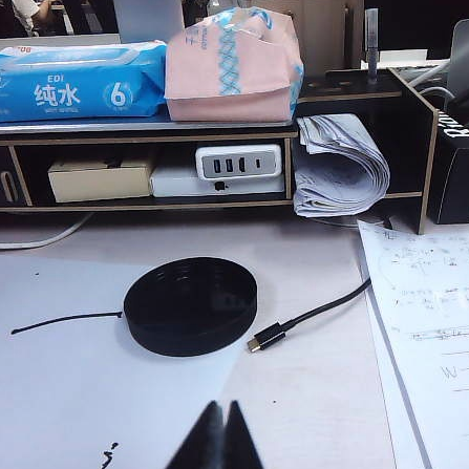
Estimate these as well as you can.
<question>Judging by the image, how wide do you think the flat black round lid at [190, 305] is?</question>
<answer>About 9.6 cm.</answer>
<question>How far from the camera would you say the flat black round lid at [190, 305] is?</question>
<answer>About 36.7 cm.</answer>
<question>Tell me the distance from the viewpoint to the blue wipes pack at [50, 82].</question>
<answer>About 40.9 cm.</answer>
